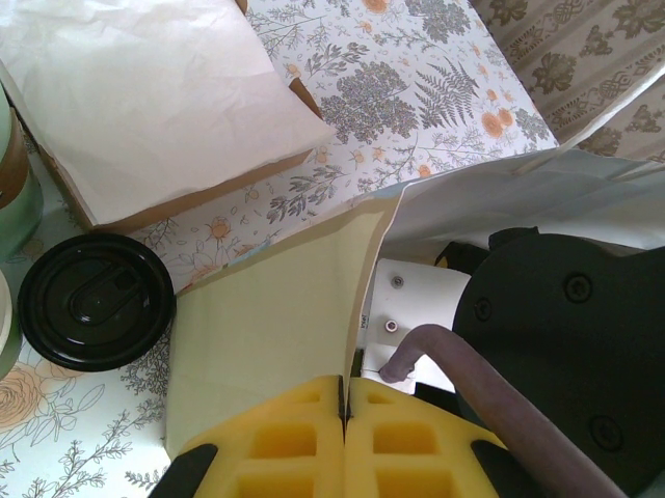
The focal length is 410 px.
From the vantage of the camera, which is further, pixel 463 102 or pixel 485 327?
pixel 463 102

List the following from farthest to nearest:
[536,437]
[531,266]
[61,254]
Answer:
[61,254] → [531,266] → [536,437]

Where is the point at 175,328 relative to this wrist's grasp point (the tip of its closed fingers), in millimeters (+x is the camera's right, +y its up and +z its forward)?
(-119, -23, 201)

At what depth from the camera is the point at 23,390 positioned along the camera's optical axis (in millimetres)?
260

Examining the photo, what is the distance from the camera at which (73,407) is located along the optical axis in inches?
10.60

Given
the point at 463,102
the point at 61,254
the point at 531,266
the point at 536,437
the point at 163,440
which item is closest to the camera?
the point at 536,437

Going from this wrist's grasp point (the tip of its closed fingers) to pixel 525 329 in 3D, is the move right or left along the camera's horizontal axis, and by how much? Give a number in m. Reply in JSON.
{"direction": "right", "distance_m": 0.041}

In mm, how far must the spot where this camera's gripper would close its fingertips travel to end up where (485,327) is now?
39

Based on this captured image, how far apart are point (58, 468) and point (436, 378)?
25.3 cm

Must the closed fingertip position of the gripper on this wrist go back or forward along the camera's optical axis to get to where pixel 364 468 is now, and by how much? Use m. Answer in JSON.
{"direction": "back", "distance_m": 0.035}

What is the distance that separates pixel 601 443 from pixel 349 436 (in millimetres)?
45

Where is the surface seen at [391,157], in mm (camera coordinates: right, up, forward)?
(64, 108, 473)

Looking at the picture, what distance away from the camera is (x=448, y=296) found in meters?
0.179

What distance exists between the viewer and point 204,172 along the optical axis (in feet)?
0.981

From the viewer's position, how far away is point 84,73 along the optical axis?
0.293 metres

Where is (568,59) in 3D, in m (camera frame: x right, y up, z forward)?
(0.380, 0.311, 0.654)

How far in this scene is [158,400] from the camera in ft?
0.964

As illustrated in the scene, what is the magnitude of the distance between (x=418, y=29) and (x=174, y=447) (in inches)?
22.87

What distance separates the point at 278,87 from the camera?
36.5 centimetres

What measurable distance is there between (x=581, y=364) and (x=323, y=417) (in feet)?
0.167

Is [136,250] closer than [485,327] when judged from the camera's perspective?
No

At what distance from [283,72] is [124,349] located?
1.039 feet

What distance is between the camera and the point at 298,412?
7.4 cm

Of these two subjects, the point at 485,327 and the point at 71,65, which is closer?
the point at 485,327

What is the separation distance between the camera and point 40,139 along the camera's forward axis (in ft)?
0.885

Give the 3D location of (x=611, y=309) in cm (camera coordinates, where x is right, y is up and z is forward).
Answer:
(5.1, -1.1, 7.4)

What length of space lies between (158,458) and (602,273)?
30.8 cm
